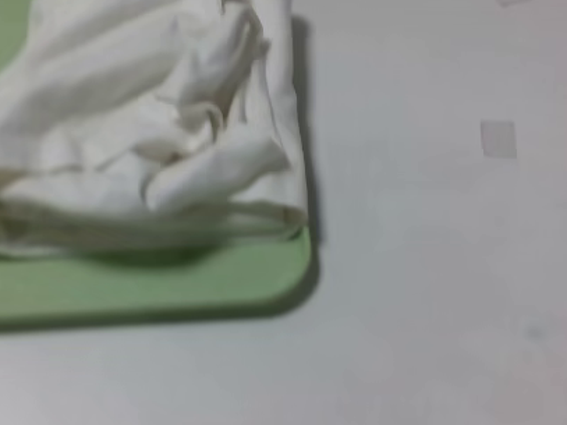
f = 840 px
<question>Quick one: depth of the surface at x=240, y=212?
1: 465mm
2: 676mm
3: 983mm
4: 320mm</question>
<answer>1: 465mm</answer>
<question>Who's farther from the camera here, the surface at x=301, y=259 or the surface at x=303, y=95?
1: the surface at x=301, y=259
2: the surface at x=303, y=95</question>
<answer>2: the surface at x=303, y=95</answer>
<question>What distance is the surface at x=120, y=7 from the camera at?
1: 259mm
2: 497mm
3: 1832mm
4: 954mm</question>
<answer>2: 497mm</answer>
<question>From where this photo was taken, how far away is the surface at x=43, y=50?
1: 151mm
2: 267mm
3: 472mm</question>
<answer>3: 472mm</answer>
